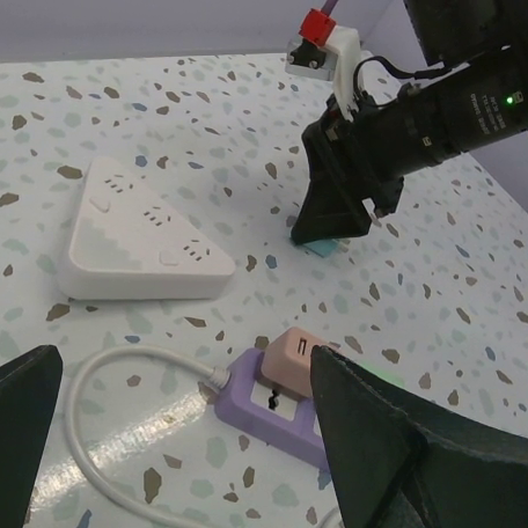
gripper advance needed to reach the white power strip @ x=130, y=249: 150 millimeters
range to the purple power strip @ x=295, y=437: 304 millimeters
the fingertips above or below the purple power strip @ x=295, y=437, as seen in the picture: above
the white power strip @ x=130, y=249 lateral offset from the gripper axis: 46 millimeters to the left
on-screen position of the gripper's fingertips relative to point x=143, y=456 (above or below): above
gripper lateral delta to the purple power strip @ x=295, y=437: 67 millimeters to the right
